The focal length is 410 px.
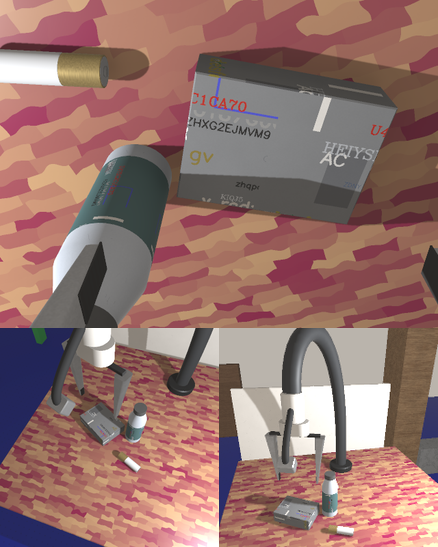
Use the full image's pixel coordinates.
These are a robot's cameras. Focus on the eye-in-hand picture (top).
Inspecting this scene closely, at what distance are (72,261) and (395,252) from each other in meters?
0.23

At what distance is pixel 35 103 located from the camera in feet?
0.83

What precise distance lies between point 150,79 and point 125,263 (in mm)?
109

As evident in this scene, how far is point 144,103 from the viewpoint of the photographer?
0.25m

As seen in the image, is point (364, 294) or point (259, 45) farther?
point (364, 294)

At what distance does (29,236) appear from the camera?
1.016ft

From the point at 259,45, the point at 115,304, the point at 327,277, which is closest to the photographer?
the point at 115,304

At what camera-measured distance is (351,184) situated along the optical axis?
0.24m

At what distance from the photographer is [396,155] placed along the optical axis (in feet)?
0.86

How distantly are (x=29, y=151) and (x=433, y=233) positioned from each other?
0.934 ft

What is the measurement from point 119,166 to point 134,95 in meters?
0.04

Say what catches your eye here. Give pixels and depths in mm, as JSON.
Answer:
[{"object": "bottle", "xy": [121, 229], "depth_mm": 198}, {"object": "box", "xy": [280, 139], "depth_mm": 224}, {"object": "battery", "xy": [44, 68], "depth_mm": 222}]

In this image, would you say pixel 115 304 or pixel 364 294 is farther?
pixel 364 294

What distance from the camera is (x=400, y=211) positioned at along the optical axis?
0.939 feet

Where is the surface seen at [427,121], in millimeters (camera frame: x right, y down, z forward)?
(126, -26, 250)

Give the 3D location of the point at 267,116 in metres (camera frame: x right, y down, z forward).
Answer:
(0.025, -0.025, 0.217)

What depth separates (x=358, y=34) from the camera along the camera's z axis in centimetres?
22.4

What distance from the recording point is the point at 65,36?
23.0cm
